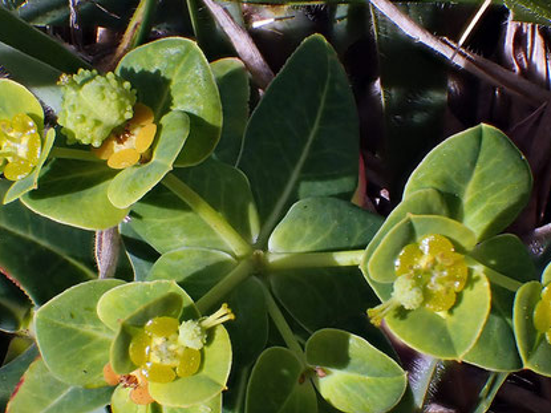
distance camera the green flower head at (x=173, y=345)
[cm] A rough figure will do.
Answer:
9 cm.
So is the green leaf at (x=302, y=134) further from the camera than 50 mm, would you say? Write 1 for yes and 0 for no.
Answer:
1
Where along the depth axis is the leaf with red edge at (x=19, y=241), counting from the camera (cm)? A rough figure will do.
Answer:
12 cm.
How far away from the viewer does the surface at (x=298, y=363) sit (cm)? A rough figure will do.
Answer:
10 cm.
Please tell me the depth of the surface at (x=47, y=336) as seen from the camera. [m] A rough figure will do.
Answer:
0.10 m.
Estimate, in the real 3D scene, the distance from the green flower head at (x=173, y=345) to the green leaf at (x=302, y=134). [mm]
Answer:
29 mm.
